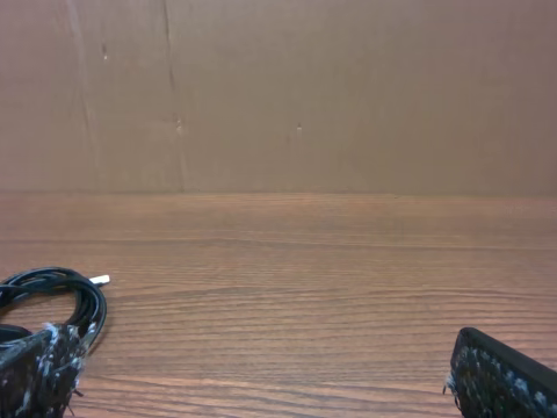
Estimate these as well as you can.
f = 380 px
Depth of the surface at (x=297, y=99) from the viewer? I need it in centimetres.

Approximately 57.6cm.

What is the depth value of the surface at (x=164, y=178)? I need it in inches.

The depth is 25.1in.

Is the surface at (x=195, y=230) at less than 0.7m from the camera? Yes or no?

Yes.

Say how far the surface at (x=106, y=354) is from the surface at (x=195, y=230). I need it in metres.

~0.224m

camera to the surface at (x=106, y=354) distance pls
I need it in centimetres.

Its depth is about 32.6cm.

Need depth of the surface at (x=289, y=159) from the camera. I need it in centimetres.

Looks like 61.6cm.

